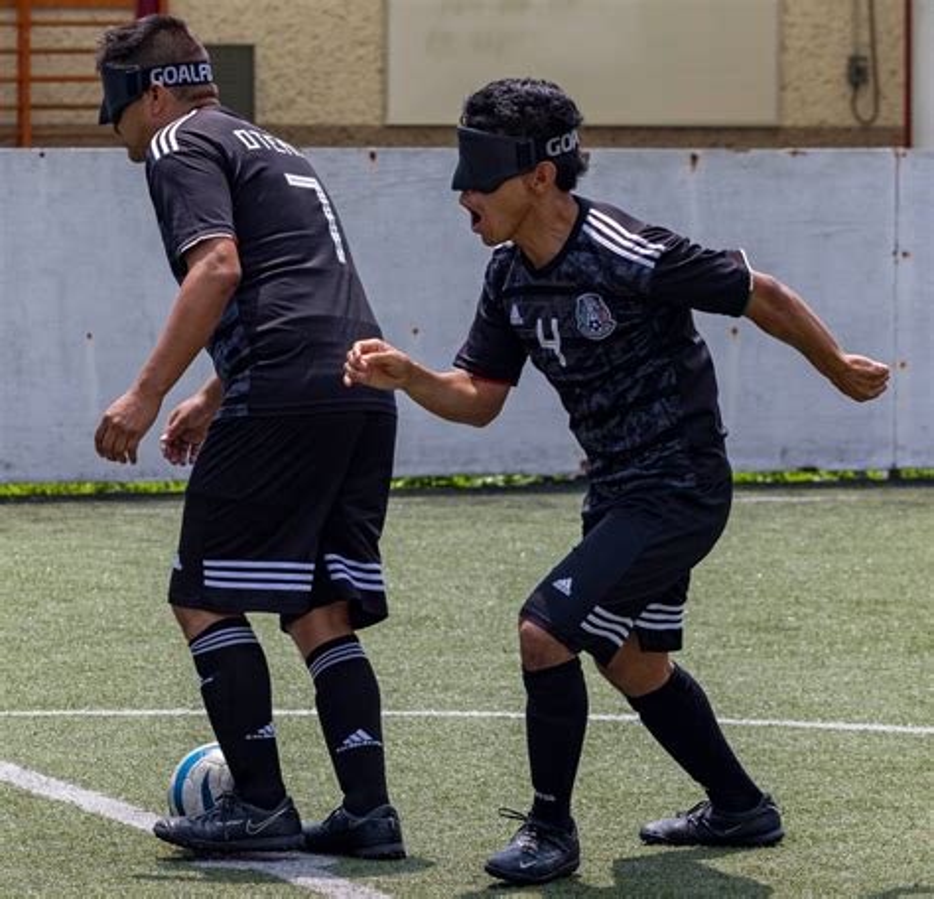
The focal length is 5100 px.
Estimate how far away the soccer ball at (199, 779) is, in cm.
1209.4
